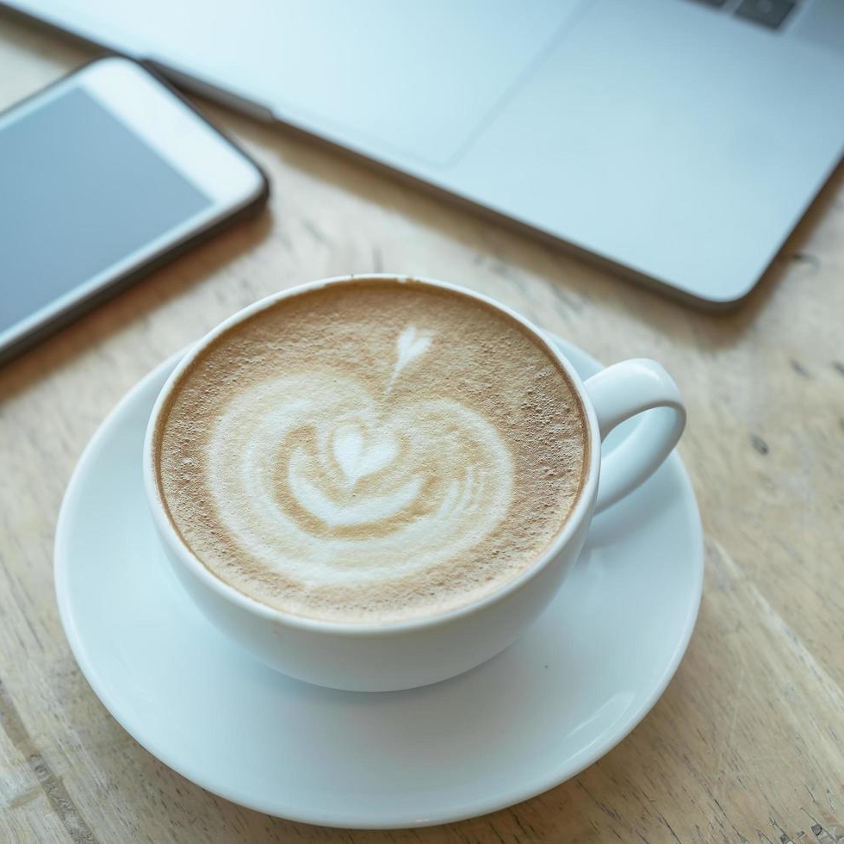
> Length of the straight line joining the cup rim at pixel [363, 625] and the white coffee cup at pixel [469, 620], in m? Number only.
0.022
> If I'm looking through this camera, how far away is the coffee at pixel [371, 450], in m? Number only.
0.378
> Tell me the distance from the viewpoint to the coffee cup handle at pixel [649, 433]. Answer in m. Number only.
0.398
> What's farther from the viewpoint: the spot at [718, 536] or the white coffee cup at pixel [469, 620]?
spot at [718, 536]
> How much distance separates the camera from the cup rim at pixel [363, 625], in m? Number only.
0.345
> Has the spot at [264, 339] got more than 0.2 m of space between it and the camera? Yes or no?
Yes.
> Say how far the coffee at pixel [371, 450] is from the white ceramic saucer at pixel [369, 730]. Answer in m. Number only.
0.063
